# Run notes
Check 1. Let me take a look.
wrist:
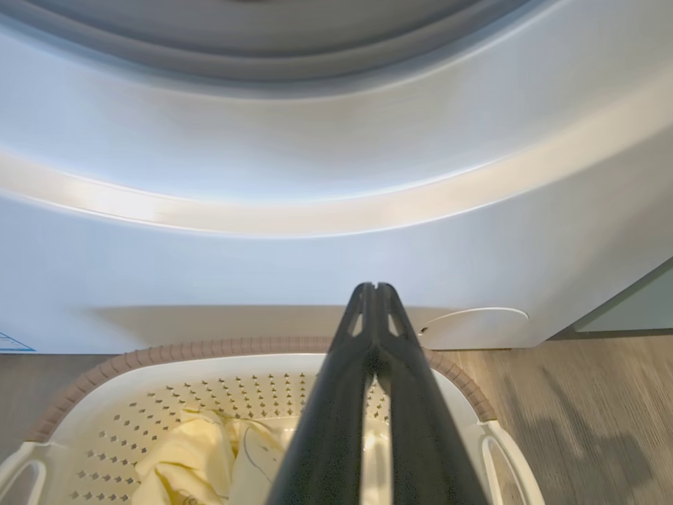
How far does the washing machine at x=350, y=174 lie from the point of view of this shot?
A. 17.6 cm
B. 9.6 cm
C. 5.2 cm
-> A
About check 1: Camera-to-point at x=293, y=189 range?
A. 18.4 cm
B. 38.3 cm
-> A
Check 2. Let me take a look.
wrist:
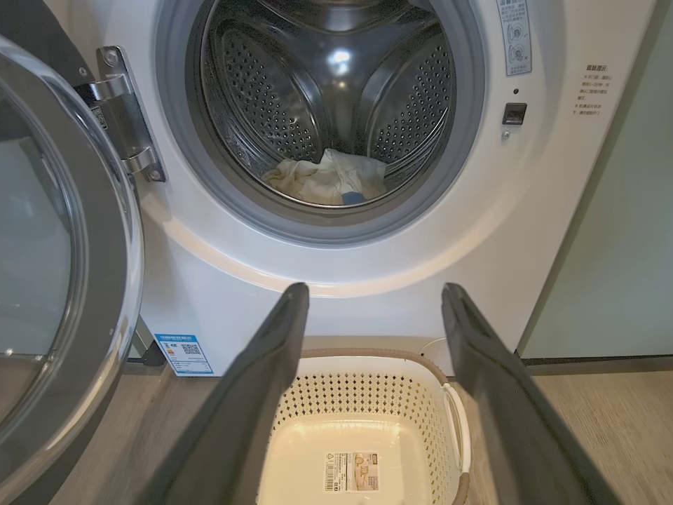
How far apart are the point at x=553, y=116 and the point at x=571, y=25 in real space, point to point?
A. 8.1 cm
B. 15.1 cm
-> A
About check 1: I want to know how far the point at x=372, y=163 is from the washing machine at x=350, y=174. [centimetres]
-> 1.3 cm
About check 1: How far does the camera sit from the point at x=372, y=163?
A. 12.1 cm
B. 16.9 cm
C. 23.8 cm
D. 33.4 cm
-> B
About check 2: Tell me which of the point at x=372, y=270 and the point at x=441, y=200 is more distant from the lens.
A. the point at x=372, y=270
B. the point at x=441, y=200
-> A
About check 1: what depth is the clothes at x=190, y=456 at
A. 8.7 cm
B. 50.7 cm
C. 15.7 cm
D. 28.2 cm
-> D
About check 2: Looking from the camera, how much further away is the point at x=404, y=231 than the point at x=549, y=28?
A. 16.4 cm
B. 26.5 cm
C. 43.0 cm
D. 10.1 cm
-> A
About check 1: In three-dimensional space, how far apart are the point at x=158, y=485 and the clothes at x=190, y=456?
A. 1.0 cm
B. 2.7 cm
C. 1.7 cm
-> B
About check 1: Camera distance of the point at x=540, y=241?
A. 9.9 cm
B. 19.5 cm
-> B
